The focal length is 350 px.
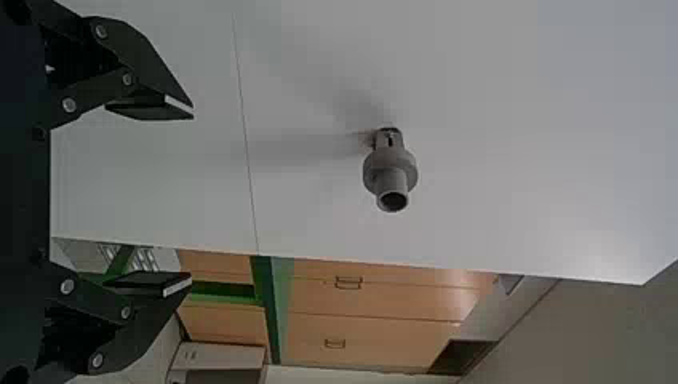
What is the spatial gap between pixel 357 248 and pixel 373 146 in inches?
9.40

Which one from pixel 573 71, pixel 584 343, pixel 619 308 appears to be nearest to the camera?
pixel 573 71

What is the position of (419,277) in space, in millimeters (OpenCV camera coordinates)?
(359, 366, 1517)

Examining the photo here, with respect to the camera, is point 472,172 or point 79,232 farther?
point 79,232

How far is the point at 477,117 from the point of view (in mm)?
452

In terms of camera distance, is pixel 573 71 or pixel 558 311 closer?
pixel 573 71

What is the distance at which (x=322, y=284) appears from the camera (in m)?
1.56

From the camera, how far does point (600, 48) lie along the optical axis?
1.271 ft

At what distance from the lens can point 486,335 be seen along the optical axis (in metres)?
2.23

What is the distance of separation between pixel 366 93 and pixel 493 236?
36.8 cm

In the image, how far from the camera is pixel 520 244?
63.3cm

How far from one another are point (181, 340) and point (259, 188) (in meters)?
1.95

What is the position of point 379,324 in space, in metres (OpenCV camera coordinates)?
(0.220, 0.685, 1.822)

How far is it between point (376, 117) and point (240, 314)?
1.59 meters

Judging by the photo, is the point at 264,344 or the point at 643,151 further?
the point at 264,344

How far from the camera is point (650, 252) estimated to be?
2.086 feet

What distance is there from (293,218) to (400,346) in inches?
67.41

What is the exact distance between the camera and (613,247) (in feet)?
2.07

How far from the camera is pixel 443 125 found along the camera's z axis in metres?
0.46

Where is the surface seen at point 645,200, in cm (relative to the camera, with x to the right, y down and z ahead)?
(49.2, 1.0, 54.8)

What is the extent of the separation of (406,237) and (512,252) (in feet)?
0.68

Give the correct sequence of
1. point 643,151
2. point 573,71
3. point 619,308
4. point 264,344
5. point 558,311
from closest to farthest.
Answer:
point 573,71 → point 643,151 → point 619,308 → point 558,311 → point 264,344

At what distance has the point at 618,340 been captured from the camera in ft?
4.37
